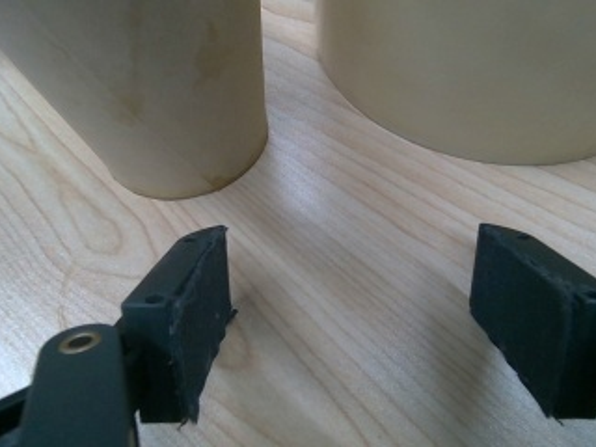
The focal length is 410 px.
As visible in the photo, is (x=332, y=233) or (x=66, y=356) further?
(x=332, y=233)

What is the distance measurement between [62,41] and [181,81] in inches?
0.87

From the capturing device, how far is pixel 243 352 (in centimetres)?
10.1

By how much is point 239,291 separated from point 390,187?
5.5 centimetres

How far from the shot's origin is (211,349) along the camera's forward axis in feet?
0.249

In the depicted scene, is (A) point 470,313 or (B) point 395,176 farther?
(B) point 395,176

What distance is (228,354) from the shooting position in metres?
0.101

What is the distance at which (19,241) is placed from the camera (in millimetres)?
120

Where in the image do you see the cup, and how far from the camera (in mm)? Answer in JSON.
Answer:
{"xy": [153, 84], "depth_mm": 84}

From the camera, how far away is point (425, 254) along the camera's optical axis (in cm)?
11.3

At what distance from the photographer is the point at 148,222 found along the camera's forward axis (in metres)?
0.121

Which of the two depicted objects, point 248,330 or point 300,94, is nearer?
point 248,330

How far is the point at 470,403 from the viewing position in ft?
0.305

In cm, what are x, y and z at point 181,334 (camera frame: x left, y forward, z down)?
(1.8, 6.2, 1.7)

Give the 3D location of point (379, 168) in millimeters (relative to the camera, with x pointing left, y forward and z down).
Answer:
(-26, 128, -18)

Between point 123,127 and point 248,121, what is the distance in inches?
1.32

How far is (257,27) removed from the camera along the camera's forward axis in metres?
0.099

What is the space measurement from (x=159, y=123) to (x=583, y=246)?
119 mm
